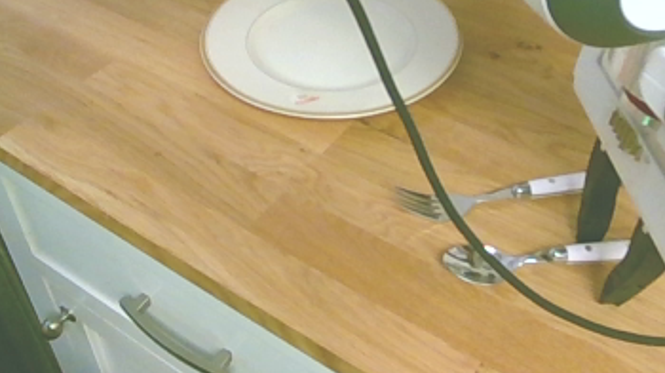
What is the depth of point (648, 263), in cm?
45.5
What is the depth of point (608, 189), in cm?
52.2
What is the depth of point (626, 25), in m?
0.31
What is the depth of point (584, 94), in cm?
52.7
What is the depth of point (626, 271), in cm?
47.6
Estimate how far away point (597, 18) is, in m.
0.32
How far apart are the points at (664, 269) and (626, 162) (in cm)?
6.9
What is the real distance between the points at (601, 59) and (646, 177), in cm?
9.8
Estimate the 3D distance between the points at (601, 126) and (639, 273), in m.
0.10
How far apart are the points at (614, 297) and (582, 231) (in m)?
0.06
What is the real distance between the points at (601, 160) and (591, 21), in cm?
22.3
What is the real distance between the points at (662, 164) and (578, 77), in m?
0.12
